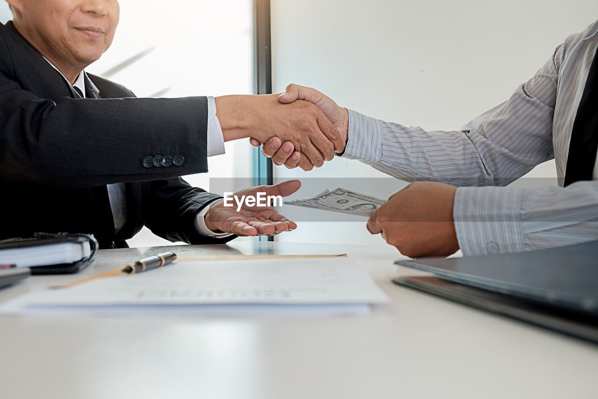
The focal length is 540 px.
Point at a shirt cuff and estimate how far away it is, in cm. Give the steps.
Location: (488, 220)
Edge pixels: (457, 189), (519, 251)
Span in pixels = √((519 − 457)² + (251 − 189)²) = 88 px
Real span ≈ 11.1 cm
Depth = focal length × real span ÷ span in pixels = 540 × 11.1 ÷ 88 = 68.1 cm
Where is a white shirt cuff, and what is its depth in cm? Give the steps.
Location: (214, 130)
Edge pixels: (210, 96), (217, 155)
Span in pixels = √((217 − 210)² + (155 − 96)²) = 59 px
Real span ≈ 9.6 cm
Depth = focal length × real span ÷ span in pixels = 540 × 9.6 ÷ 59 = 87.9 cm
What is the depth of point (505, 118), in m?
1.115
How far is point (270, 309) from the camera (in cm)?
49.7
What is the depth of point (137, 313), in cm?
49.1
